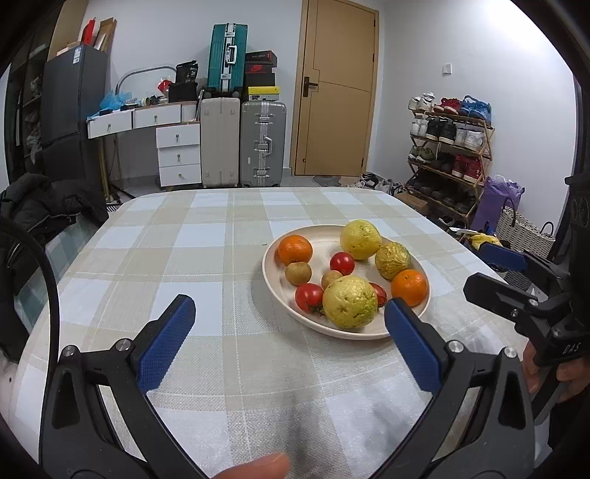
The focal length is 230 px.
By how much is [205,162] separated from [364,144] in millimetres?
1990

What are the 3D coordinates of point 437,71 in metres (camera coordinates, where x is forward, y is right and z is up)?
(1.452, 1.471, 1.578)

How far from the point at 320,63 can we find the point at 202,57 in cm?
130.9

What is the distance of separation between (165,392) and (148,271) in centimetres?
19.3

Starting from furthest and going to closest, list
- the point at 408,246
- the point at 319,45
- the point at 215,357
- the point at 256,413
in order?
the point at 319,45, the point at 408,246, the point at 215,357, the point at 256,413

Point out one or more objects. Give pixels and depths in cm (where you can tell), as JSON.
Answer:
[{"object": "cream plate", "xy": [274, 280]}, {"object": "round red tomato", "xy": [342, 263], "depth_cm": 29.7}, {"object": "small brown longan", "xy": [330, 279]}]

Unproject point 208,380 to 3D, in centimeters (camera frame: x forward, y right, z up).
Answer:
(16.3, -7.3, -13.5)

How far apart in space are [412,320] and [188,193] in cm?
59.4

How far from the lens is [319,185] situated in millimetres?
2485

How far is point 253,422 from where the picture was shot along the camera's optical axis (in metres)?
0.133

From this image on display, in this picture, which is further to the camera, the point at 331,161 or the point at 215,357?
the point at 331,161

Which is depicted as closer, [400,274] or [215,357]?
[215,357]

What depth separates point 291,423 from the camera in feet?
0.441

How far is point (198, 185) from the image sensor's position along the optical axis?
6.532 ft

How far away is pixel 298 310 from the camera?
24.6 centimetres

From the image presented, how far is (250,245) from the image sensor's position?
0.369 meters

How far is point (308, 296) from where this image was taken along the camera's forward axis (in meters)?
0.237

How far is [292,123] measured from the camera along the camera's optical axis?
2370 mm
